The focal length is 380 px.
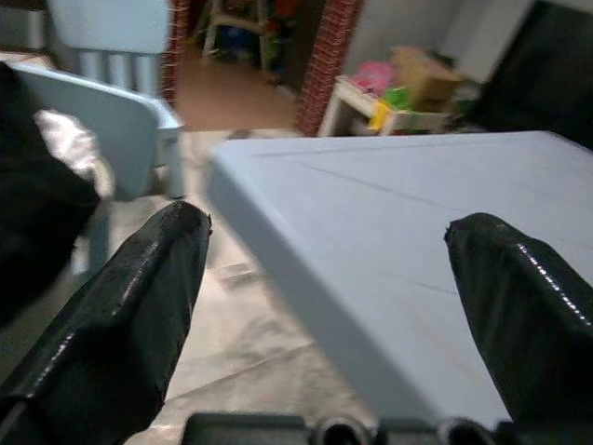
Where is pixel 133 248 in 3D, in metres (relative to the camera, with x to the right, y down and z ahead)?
(-0.031, 0.005, 0.072)

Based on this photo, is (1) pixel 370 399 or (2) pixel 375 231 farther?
(2) pixel 375 231

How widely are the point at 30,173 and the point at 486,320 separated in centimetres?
42.7

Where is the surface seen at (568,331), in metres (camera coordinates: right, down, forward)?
(0.044, 0.018, 0.061)

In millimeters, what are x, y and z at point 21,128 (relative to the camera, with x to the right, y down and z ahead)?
(-327, -112, 451)

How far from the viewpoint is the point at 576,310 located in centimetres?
6.2

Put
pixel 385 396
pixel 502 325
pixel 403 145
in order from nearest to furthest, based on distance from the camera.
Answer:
1. pixel 502 325
2. pixel 385 396
3. pixel 403 145

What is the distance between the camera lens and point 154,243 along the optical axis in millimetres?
73

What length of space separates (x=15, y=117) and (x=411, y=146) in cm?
46.9

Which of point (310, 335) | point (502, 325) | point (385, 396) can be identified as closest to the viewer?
point (502, 325)

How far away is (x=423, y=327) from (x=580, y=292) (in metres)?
0.141

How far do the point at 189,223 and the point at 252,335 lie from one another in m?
0.996

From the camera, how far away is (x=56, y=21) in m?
1.138

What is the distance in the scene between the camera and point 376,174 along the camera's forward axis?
332 millimetres

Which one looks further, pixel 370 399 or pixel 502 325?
pixel 370 399

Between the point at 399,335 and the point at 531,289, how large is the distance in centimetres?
12.7

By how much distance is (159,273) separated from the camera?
69mm

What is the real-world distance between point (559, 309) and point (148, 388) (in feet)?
0.236

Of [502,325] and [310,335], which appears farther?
[310,335]

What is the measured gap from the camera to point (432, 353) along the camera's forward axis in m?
0.185

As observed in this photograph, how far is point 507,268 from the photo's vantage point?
76mm

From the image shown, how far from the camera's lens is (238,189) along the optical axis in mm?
263

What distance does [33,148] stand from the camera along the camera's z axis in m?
0.435
